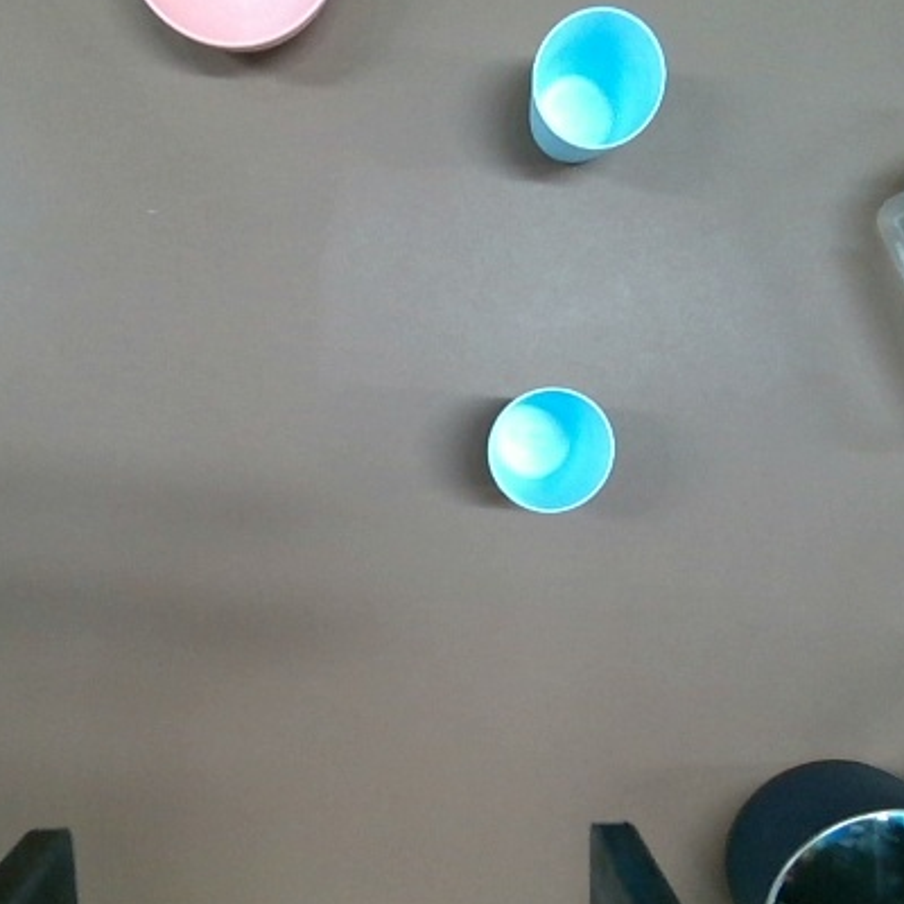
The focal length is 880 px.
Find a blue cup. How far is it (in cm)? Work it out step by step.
Position in the image: (597, 84)
Edges: (532, 84), (663, 84)
Apparent span = 663 - 532 = 131 px
True span ≈ 8.4 cm
Depth = focal length * true span / apparent span = 880 * 8.4 / 131 = 56.4 cm
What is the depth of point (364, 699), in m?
0.647
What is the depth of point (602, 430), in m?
0.574
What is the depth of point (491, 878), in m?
0.669
